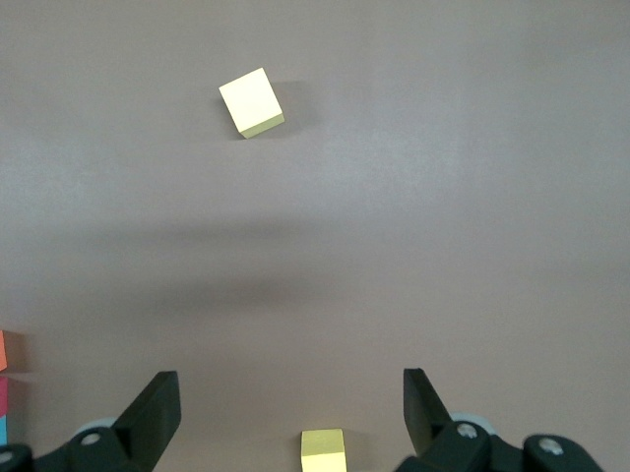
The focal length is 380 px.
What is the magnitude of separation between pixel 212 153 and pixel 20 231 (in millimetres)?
306

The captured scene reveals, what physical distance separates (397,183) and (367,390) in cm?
31.8

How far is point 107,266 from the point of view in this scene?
55.9 cm

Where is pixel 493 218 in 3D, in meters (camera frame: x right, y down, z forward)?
(0.257, -0.027, 0.554)

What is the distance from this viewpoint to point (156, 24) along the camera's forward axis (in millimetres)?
519

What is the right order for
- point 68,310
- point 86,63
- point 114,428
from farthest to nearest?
point 68,310
point 86,63
point 114,428

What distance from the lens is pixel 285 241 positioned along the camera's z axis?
21.90 inches

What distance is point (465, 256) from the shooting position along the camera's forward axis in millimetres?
560

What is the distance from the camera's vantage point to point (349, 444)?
595 millimetres

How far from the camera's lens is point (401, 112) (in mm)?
535

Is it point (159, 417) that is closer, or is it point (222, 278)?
point (159, 417)

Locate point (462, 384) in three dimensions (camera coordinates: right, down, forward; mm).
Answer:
(223, 228, 584)

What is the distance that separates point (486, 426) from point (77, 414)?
2.097 feet

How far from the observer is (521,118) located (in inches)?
21.13

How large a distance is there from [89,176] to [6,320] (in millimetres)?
255

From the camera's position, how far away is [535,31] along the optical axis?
0.523 metres

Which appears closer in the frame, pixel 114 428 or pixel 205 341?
pixel 114 428

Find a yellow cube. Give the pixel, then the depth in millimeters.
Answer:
(323,449), 546 millimeters
